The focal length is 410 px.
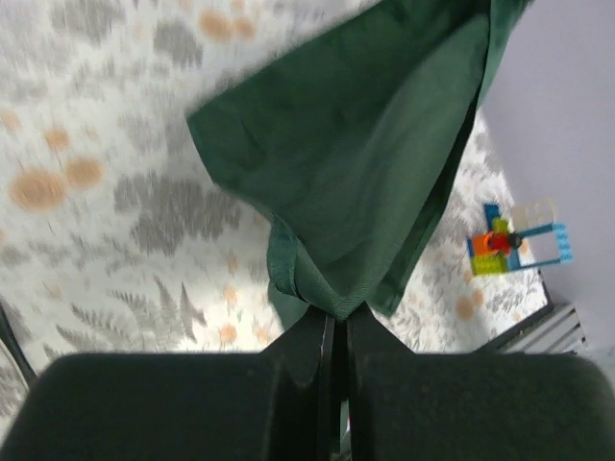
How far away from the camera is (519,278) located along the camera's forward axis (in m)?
0.714

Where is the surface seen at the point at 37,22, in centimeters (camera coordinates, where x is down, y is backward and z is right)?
(-20.5, -43.4, -26.4)

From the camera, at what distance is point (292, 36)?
1.945 feet

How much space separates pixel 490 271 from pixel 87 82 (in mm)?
612

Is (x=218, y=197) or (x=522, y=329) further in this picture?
(x=522, y=329)

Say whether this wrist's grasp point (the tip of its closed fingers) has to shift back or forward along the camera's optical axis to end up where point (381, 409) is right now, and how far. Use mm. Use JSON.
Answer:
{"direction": "back", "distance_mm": 117}

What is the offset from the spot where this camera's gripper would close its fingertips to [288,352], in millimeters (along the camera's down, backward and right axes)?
(4, 65, -16)

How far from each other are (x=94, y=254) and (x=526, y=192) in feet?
2.468

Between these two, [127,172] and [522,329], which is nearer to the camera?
[127,172]

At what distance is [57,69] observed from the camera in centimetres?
43.1

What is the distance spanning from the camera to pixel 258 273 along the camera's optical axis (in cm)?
47.7

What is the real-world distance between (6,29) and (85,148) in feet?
0.422

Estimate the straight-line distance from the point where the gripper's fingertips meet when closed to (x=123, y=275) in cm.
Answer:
32.4

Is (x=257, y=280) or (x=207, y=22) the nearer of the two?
(x=257, y=280)

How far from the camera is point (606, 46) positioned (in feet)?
2.096

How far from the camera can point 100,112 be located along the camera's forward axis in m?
0.440

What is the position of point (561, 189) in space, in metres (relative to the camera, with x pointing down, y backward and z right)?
(-0.079, -0.748, 0.489)

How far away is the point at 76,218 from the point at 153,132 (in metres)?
0.121

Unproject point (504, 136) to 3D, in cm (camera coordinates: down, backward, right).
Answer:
(-19.0, -80.1, 39.8)

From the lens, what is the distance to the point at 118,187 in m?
0.430

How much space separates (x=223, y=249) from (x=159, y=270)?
0.227 feet

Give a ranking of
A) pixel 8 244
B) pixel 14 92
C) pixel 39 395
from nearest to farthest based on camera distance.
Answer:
pixel 39 395
pixel 8 244
pixel 14 92

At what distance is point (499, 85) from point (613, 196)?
30.5 cm

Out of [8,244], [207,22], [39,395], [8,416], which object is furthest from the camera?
[207,22]

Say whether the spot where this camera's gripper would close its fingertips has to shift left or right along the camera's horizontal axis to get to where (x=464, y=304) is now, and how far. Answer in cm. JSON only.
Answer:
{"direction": "right", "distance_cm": 23.6}

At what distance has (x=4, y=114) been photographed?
0.400 meters

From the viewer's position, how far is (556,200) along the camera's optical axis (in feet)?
2.489
